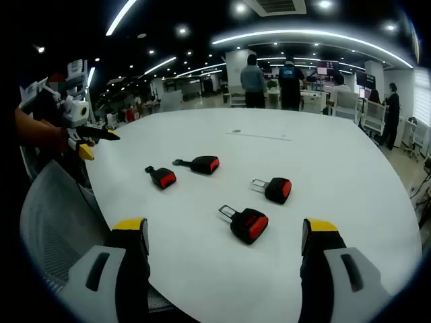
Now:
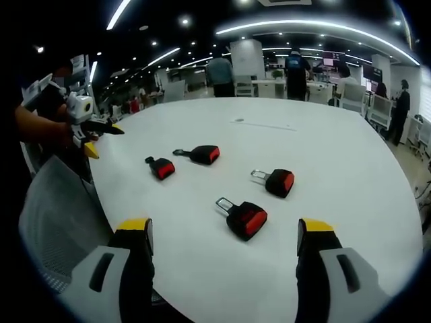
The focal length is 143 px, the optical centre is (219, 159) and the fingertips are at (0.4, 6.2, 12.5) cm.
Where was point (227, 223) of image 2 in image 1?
[231, 229]
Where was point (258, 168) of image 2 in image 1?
[257, 177]
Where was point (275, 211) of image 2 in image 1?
[275, 216]
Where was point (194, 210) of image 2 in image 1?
[197, 217]
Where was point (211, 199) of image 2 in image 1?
[213, 207]
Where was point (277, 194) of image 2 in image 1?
[276, 200]
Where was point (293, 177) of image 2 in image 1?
[291, 184]
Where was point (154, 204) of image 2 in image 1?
[156, 213]
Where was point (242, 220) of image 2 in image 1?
[245, 225]
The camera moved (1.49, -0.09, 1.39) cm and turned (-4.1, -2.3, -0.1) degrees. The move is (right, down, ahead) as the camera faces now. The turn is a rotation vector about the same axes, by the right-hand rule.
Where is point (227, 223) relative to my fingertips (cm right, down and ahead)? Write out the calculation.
Match in image 1: (231, 229)
Lens distortion: small
Corrected for the turn = (231, 229) rotated by (4.1, 2.3, 0.1) degrees = (236, 217)
Shift in x = 236 - 227 = 9 px, too small to triangulate
Estimated depth ≈ 21.0 cm
Right of the camera ≈ 1.4 cm
Down from the camera ≈ 10.2 cm
From the fingertips = (right, down, depth) - fingertips = (1.4, 10.2, 21.0) - (0.4, 6.2, 12.5) = (1.0, 4.0, 8.5) cm
Would the fingertips close on that exact spot? no
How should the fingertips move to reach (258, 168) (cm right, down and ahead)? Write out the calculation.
Match in image 1: (257, 177)
Lens distortion: small
Corrected for the turn = (257, 177) rotated by (4.1, 2.3, 0.1) degrees = (263, 167)
Shift in x = 263 - 258 = 5 px, too small to triangulate
Estimated depth ≈ 33.9 cm
Right of the camera ≈ 9.5 cm
Down from the camera ≈ 2.2 cm
From the fingertips = (right, down, depth) - fingertips = (9.5, 2.2, 33.9) - (0.4, 6.2, 12.5) = (9.1, -4.0, 21.4) cm
Would the fingertips close on that exact spot? no
